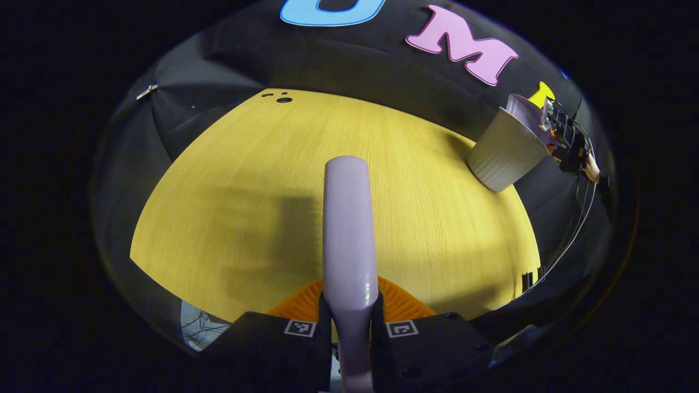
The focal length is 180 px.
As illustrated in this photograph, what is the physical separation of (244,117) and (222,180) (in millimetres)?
267

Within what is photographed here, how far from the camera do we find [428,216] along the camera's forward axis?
0.301m

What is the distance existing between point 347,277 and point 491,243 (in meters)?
0.396

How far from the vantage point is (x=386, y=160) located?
0.368m

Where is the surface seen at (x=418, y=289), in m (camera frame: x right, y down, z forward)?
(0.105, 0.153, 0.215)

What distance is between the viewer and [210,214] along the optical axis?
0.701 ft

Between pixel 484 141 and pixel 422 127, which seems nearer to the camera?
pixel 484 141

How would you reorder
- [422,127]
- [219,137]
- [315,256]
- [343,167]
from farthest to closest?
1. [422,127]
2. [219,137]
3. [315,256]
4. [343,167]

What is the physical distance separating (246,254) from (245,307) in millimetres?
85

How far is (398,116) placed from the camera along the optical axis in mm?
542

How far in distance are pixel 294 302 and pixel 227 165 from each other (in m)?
0.309

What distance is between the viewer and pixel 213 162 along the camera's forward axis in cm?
27.1

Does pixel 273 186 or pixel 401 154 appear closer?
pixel 273 186

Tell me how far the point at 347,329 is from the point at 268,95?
741mm

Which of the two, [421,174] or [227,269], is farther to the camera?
[421,174]

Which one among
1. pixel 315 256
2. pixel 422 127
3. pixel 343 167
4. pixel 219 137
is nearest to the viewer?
pixel 343 167

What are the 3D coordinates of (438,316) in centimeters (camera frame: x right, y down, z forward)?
(4.6, 6.8, 6.1)

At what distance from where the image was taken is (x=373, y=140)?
40.7 centimetres

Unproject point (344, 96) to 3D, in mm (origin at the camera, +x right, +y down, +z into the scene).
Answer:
(-14, -451, 563)

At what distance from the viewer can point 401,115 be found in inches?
21.77

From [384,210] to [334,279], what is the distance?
0.667ft

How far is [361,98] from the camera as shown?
0.559 metres

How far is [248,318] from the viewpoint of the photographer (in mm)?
60
